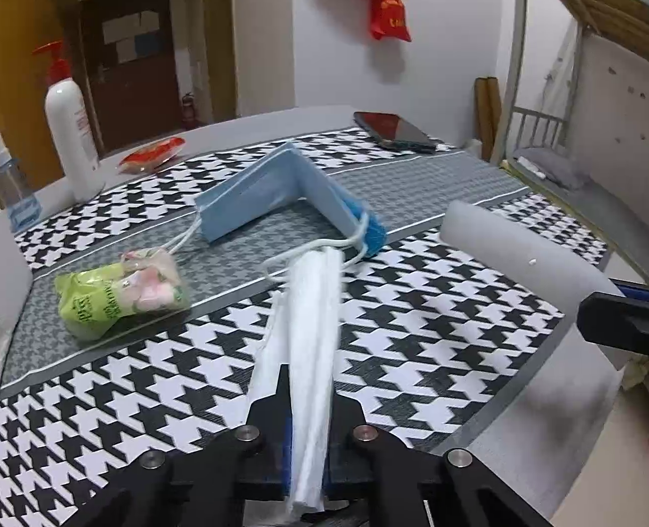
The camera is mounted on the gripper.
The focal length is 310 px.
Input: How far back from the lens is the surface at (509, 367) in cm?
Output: ~13.3 centimeters
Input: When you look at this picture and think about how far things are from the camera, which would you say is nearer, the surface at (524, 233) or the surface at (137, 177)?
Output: the surface at (524, 233)
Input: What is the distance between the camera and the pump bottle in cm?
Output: ~21.4 centimeters
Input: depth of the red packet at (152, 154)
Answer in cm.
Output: ~30.0 centimeters
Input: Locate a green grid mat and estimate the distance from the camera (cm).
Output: no green grid mat visible
